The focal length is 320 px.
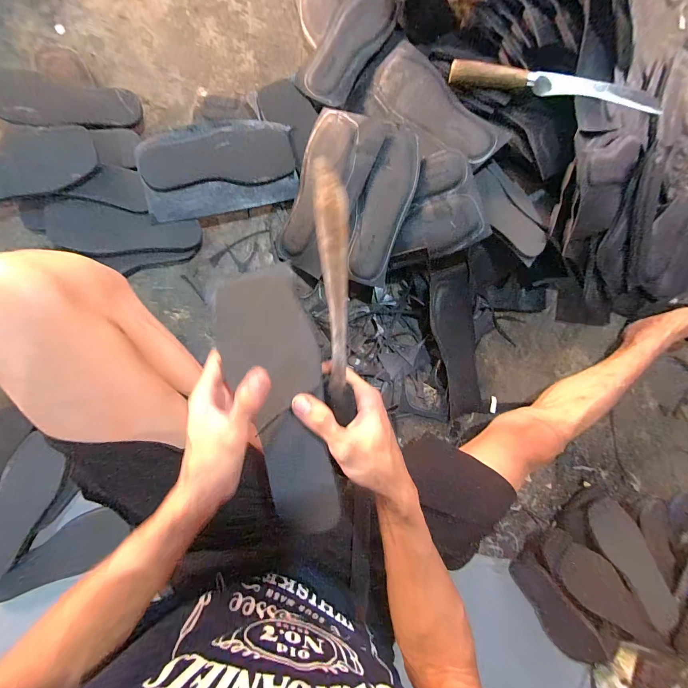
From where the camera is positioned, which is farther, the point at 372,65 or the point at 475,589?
the point at 475,589

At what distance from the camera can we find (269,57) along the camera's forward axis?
2.099 feet

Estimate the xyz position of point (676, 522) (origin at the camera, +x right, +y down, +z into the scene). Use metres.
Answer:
(0.777, 0.418, 0.747)

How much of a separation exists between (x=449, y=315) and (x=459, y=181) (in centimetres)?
24.4

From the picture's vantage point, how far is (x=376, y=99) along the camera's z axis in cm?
59.7

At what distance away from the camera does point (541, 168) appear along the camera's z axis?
1.866 feet

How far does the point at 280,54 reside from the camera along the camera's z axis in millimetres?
644

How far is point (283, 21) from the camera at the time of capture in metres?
0.643

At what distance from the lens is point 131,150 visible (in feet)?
1.740

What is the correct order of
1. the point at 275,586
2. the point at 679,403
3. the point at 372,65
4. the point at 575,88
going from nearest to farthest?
the point at 275,586 → the point at 575,88 → the point at 372,65 → the point at 679,403

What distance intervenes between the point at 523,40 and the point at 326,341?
634mm

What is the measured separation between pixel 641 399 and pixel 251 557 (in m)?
0.880

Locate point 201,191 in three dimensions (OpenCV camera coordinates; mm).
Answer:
(-256, -275, 576)

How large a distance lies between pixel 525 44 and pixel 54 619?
981 mm

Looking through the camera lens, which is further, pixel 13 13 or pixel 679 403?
pixel 679 403

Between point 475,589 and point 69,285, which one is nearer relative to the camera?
point 69,285

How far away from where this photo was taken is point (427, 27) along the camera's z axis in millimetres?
595

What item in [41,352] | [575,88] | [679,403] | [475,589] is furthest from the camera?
[679,403]

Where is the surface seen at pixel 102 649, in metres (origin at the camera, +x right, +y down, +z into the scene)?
(-0.214, 0.271, 0.284)

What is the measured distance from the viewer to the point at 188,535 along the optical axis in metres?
0.301

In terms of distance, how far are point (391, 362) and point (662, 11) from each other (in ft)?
3.582

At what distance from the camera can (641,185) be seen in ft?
2.070

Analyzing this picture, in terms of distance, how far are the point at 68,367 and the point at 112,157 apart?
1.416ft
